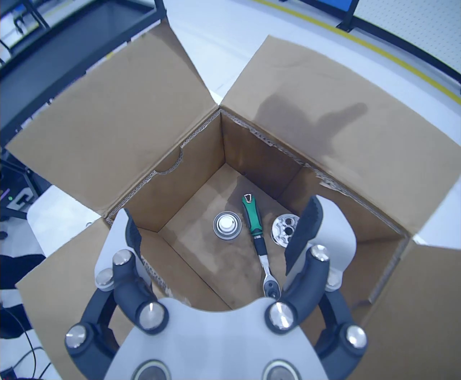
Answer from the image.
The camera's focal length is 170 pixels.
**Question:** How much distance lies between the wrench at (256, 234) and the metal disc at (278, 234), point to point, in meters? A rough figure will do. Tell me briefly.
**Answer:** Roughly 0.05m.

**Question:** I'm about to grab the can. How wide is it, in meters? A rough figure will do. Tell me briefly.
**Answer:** 0.06m, roughly.

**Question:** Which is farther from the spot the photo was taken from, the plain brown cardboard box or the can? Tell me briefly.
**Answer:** My answer is the can.

